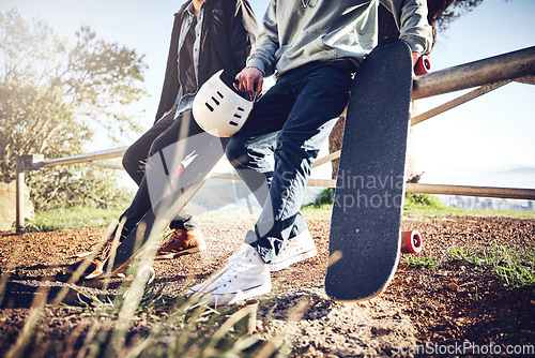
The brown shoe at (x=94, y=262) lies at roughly 158 centimeters from the camera.
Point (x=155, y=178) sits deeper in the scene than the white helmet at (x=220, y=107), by 25 centimeters.
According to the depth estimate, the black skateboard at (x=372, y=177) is 126 centimeters from the camera.
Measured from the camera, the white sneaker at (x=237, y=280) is 120 centimeters away.
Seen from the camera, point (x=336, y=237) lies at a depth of 125 centimeters.
